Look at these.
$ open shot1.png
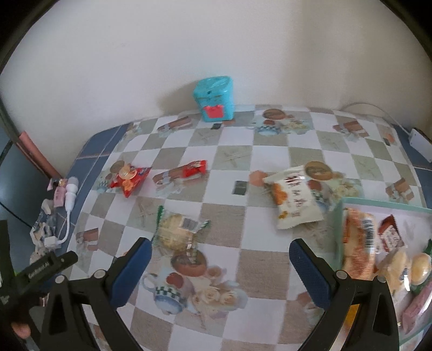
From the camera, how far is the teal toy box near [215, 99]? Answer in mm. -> roughly 302 millimeters
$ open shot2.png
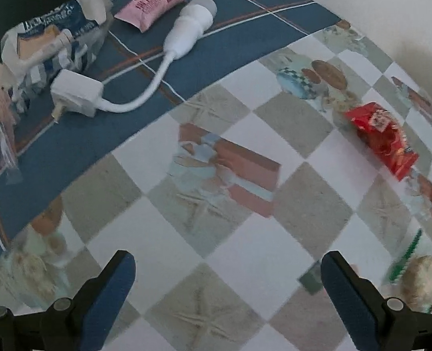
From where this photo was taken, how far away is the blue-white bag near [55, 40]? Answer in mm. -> roughly 209 millimeters
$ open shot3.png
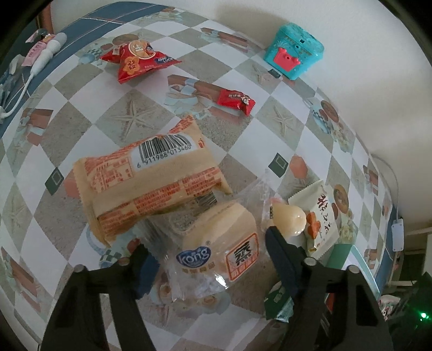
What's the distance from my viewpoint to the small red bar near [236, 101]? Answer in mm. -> roughly 165 millimeters
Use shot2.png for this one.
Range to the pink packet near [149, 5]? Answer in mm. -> roughly 248 millimeters
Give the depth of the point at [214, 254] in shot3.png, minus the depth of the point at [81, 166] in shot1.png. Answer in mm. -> -335 millimeters
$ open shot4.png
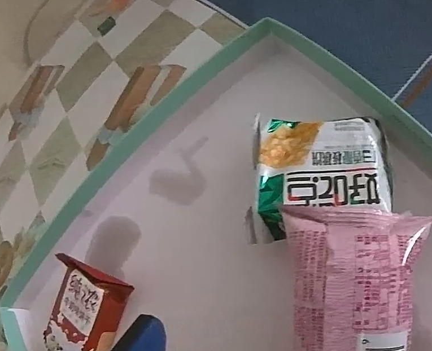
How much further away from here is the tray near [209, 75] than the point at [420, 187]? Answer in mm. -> roughly 63 millimeters
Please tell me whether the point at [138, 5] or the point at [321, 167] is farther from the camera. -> the point at [138, 5]
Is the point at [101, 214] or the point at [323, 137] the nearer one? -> the point at [323, 137]
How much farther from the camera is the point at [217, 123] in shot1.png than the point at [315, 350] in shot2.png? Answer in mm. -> 216 millimeters
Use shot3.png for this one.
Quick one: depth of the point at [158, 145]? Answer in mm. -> roughly 91 millimeters
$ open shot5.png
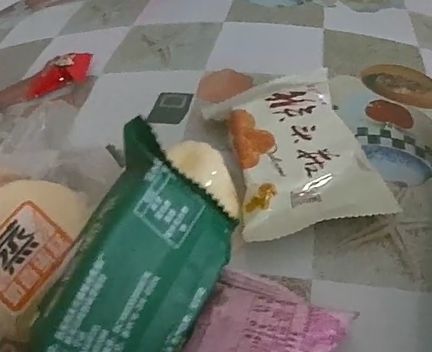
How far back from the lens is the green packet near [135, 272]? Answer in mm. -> roughly 105 millimeters
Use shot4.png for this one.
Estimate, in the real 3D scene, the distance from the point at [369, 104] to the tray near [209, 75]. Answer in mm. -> roughly 100 millimeters
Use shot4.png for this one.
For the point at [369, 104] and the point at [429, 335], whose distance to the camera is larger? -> the point at [369, 104]
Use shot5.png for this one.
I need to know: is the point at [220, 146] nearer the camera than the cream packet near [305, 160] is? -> no
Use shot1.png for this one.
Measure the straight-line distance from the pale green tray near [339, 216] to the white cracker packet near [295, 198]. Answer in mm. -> roughly 68 millimeters
